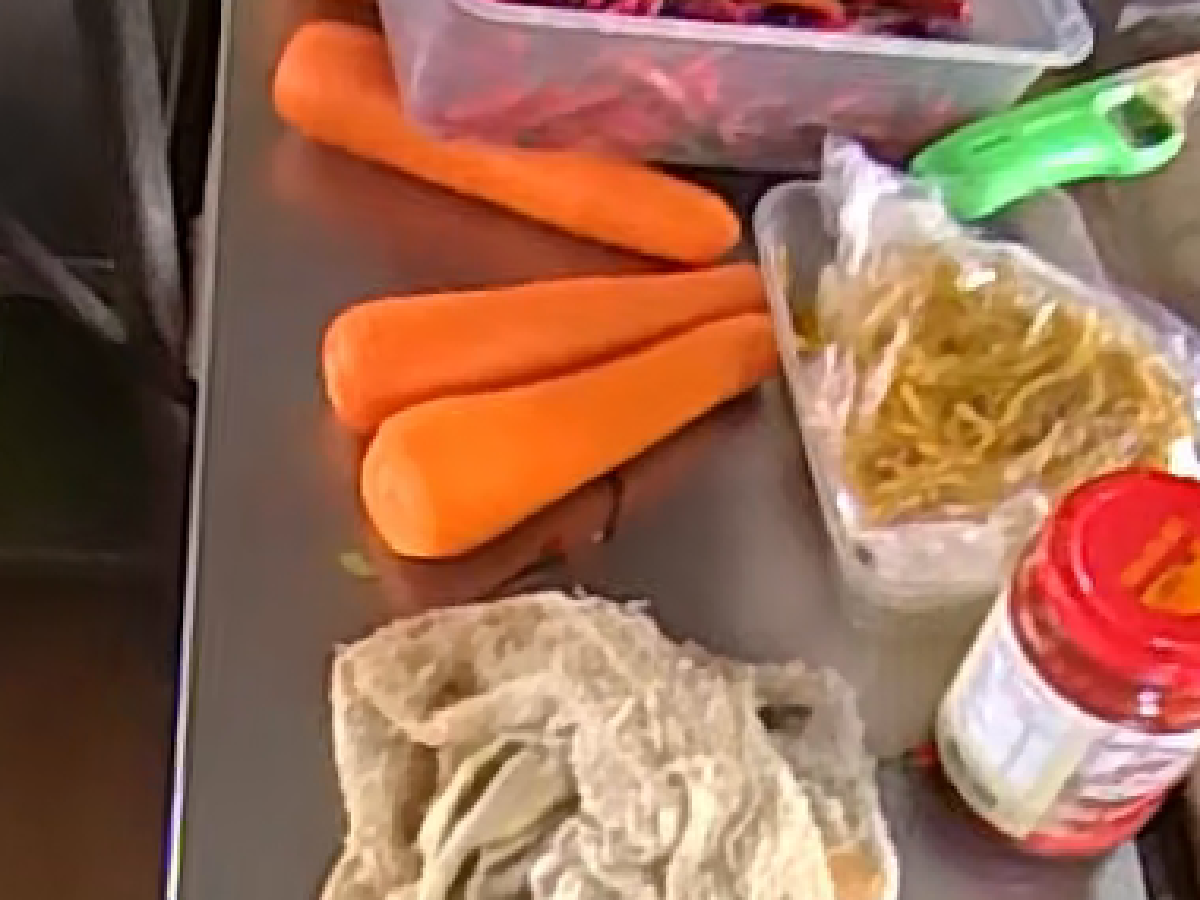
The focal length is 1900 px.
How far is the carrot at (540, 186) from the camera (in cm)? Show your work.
Endpoints: (278, 60), (740, 234)
Real span ~ 18.5 cm
Apparent span = sqrt((740 - 278)**2 + (234 - 60)**2) = 494 px
Distance from the camera = focal length * real span / apparent span = 1900 * 18.5 / 494 = 71.2 cm
